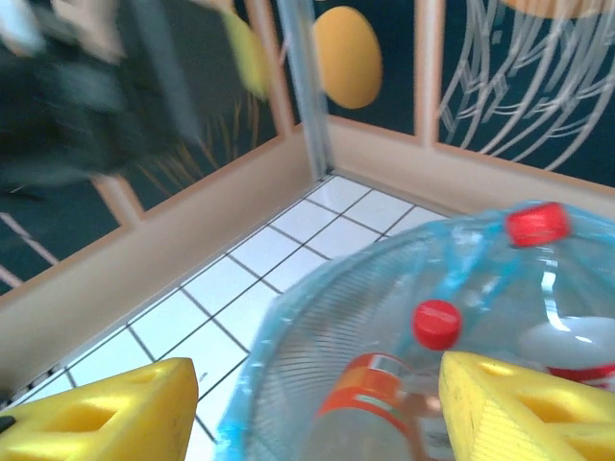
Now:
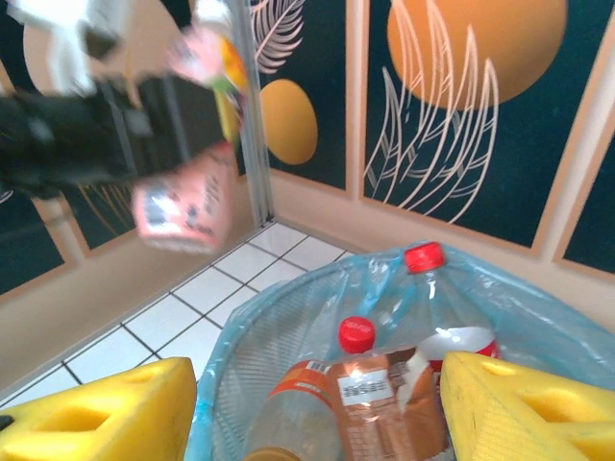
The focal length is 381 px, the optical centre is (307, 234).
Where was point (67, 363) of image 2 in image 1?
[131, 325]
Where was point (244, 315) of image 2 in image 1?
[289, 303]
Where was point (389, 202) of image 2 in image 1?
[469, 147]
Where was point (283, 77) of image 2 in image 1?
[341, 4]
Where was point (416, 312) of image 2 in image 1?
[520, 297]
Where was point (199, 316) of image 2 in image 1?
[256, 279]
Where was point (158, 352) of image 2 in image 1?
[215, 317]
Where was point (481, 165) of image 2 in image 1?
[598, 93]
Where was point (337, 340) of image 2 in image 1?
[411, 330]
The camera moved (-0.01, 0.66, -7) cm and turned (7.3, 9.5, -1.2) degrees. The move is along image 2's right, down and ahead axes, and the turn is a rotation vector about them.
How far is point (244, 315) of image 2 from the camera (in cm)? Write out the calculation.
In image 1: (289, 303)
Lens distortion: small
Corrected for the turn = (289, 303) rotated by (-7.3, -9.5, 1.2) degrees = (221, 356)
Parallax in y = 356 − 315 = 41 px
Pixels from centre = 356 − 234 = 122 px
Depth = (focal length × move down − pixels from centre × move ahead) ÷ parallax = (381 × 0.66 − 122 × (-7)) ÷ 41 = (251.46 − (-854)) ÷ 41 = 1105.46 ÷ 41 = 27.0 cm
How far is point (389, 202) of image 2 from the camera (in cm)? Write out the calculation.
In image 1: (469, 147)
Lens distortion: small
Corrected for the turn = (469, 147) rotated by (-7.3, -9.5, 1.2) degrees = (397, 203)
Parallax in x = 397 − 389 = 8 px, too small to triangulate
Depth by eye ≈ 72.2 cm
